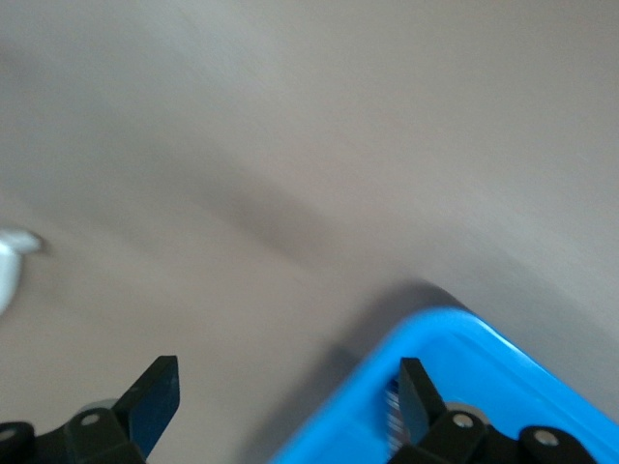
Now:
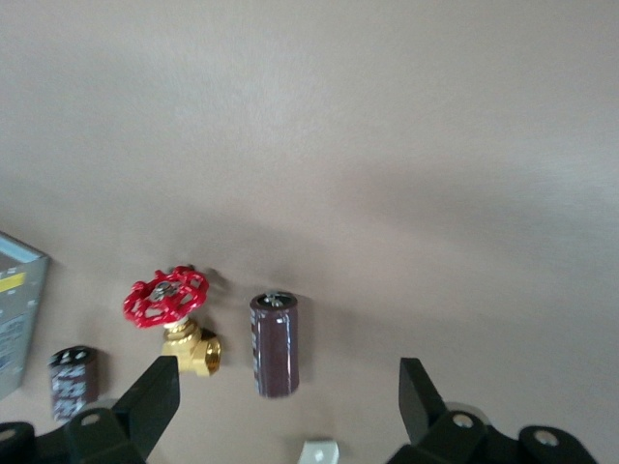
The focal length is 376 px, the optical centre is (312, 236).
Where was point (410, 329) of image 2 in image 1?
[124, 133]
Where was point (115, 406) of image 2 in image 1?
on the gripper
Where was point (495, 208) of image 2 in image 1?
[216, 27]
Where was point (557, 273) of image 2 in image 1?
[258, 107]
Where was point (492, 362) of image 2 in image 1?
[191, 185]
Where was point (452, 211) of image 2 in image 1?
[178, 20]
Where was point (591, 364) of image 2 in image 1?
[272, 205]
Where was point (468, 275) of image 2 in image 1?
[183, 89]
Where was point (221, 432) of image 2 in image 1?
out of view
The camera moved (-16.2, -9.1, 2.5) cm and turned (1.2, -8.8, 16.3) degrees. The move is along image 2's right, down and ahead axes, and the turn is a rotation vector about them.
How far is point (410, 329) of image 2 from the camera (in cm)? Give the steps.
In image 1: (124, 133)
Lens distortion: small
Without the rotation = (124, 133) rotated by (-1.2, 8.8, -16.3) degrees = (173, 193)
Disparity in x = 173 - 410 = -237 px
Pixels from centre = 173 - 312 = -139 px
Depth = (focal length * move right - pixels from centre * move ahead) / disparity = (376 * (-16.2) - (-139) * 2.5) / (-237) = (-6091.2 - (-347.5)) / (-237) = -5743.7 / (-237) = 24.2 cm
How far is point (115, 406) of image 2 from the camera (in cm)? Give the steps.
In image 1: it moves with the camera, so can't triangulate
Depth ≈ 11.5 cm
